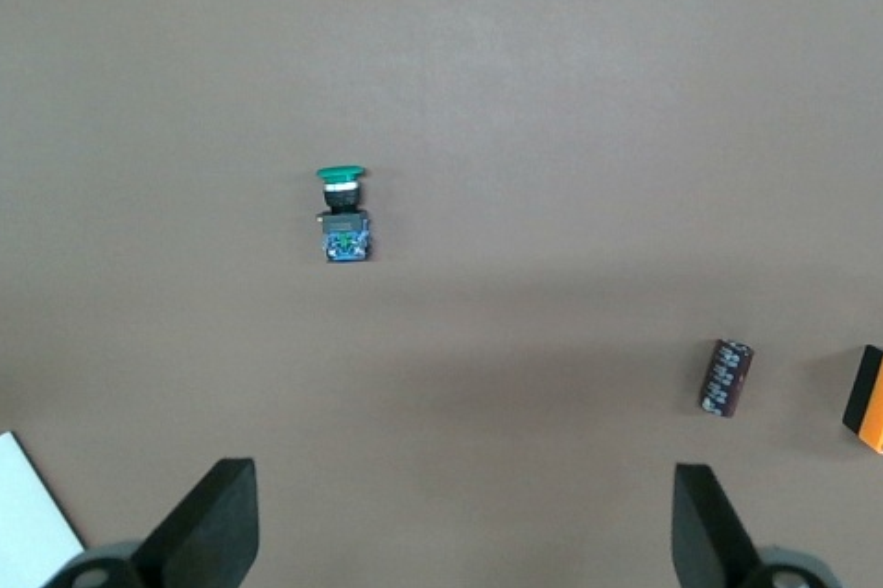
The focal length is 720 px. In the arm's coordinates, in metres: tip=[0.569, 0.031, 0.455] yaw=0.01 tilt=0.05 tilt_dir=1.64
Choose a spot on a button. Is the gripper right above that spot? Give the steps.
Button: pixel (345, 222)
Going straight down, the gripper lands at: (503, 256)
Error right in the picture ≈ -0.129 m
Error up in the picture ≈ 0.033 m
Picture right, in the arm's axes = (cos(yaw), sin(yaw)) = (cos(0.01), sin(0.01)) = (1.000, 0.010)
Picture up, in the arm's axes = (-sin(yaw), cos(yaw)) = (-0.010, 1.000)
Move = error right * picture right + error up * picture up = -0.129 * (1.000, 0.010) + 0.033 * (-0.010, 1.000) = (-0.129, 0.032) m
Goal = tip + move = (0.569, 0.031) + (-0.129, 0.032) = (0.440, 0.063) m
Distance to move = sqrt((-0.129)^2 + 0.032^2) = 0.133 m
Lined up (within 0.02 m)? 0.133 >= 0.02, so no
